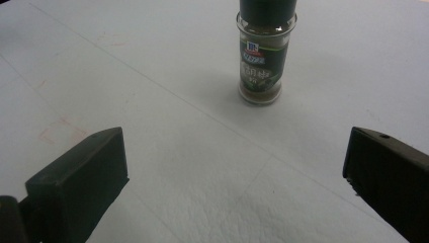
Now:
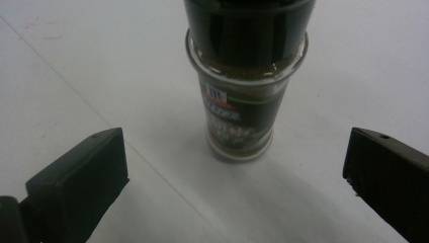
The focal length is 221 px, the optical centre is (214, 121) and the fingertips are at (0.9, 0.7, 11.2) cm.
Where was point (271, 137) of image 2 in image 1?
[281, 88]
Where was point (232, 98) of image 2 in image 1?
[261, 47]
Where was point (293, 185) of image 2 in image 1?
[298, 116]
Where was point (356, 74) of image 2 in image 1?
[334, 53]
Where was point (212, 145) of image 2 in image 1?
[243, 95]
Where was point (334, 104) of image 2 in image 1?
[320, 71]
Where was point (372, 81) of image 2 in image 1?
[346, 57]
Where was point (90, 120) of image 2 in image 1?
[157, 91]
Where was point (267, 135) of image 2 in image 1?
[279, 83]
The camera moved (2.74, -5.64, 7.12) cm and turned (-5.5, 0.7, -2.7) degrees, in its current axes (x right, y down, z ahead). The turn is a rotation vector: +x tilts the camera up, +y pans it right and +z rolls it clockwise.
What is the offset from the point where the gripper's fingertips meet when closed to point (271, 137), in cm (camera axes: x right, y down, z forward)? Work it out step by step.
Match in image 1: (281, 88)
Lens distortion: small
Corrected for the turn = (281, 88) rotated by (5.5, -0.7, 2.7) degrees = (281, 69)
Parallax in y = 69 − 137 = -68 px
Pixels from centre = 69 − 121 = -52 px
Depth = (focal length × move down − pixels from centre × move ahead) / parallax = (221 × (-5.64) − (-52) × 7.12) / (-68) = (-1246.44 − (-370.24)) / (-68) = -876.2 / (-68) = 12.9 cm
Right of the camera = (x − centre x) × depth / focal length = (271 − 214) × 12.9 / 221 = 3.3 cm
Down from the camera = (y − centre y) × depth / focal length = (137 − 121) × 12.9 / 221 = 0.9 cm
From the fingertips = (right, down, depth) − fingertips = (3.3, 0.9, 12.9) − (0.9, 0.7, 11.2) = (2.4, 0.2, 1.7) cm
Between the fingers? maybe
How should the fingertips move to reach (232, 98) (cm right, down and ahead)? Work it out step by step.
Match in image 1: (261, 47)
Lens distortion: small
Corrected for the turn = (261, 47) rotated by (5.5, -0.7, 2.7) degrees = (264, 25)
Parallax in y = 25 − 98 = -73 px
Pixels from centre = 25 − 121 = -96 px
Depth = (focal length × move down − pixels from centre × move ahead) / parallax = (221 × (-5.64) − (-96) × 7.12) / (-73) = (-1246.44 − (-683.52)) / (-73) = -562.92 / (-73) = 7.7 cm
Right of the camera = (x − centre x) × depth / focal length = (232 − 214) × 7.7 / 221 = 0.6 cm
Down from the camera = (y − centre y) × depth / focal length = (98 − 121) × 7.7 / 221 = -0.8 cm
From the fingertips = (right, down, depth) − fingertips = (0.6, -0.8, 7.7) − (0.9, 0.7, 11.2) = (-0.3, -1.5, -3.5) cm
Between the fingers? no
